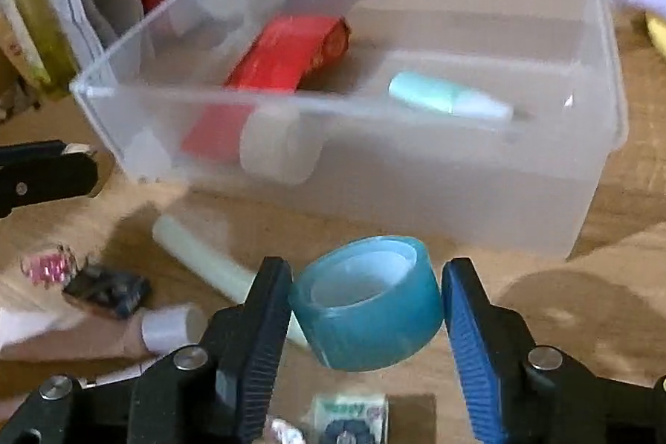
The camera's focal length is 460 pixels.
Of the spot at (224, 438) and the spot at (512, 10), the spot at (224, 438) is higher.
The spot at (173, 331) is 0.019 metres above the tabletop.
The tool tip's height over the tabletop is 0.054 metres.
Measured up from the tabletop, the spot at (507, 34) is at 0.019 metres.
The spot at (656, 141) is 0.000 metres above the tabletop.
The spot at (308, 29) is 0.035 metres above the tabletop.
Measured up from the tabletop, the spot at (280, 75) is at 0.027 metres.
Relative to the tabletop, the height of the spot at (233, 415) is 0.098 metres.
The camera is 0.168 metres above the tabletop.
